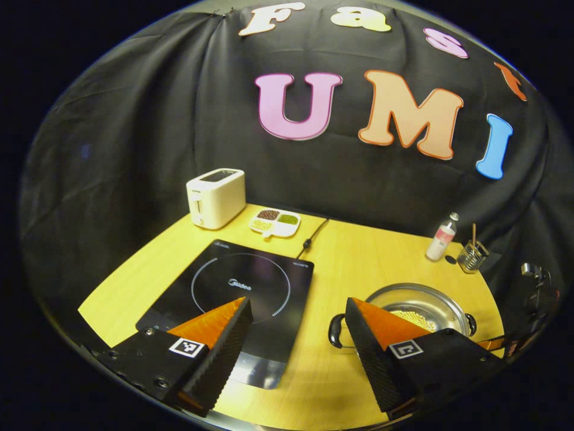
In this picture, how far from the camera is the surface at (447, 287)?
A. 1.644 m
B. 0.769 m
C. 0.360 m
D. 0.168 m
C. 0.360 m
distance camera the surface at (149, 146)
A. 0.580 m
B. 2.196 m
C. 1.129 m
A. 0.580 m
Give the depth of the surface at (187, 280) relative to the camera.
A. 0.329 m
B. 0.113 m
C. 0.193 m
A. 0.329 m
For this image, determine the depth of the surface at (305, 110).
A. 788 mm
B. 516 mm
B. 516 mm
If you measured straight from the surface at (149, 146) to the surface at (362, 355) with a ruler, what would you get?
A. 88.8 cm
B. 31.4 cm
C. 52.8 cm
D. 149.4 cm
A. 88.8 cm
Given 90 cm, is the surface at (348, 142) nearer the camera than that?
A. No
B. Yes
B. Yes
